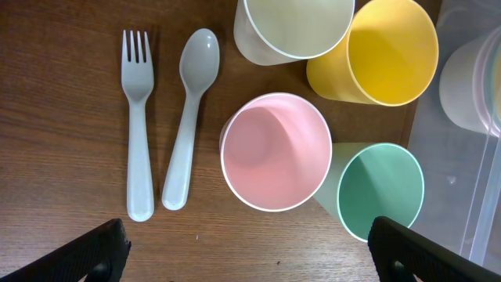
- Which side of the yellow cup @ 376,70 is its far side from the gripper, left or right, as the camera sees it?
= right
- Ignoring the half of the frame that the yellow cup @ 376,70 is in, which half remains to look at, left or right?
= left
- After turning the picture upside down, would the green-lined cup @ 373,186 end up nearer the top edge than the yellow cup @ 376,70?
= yes
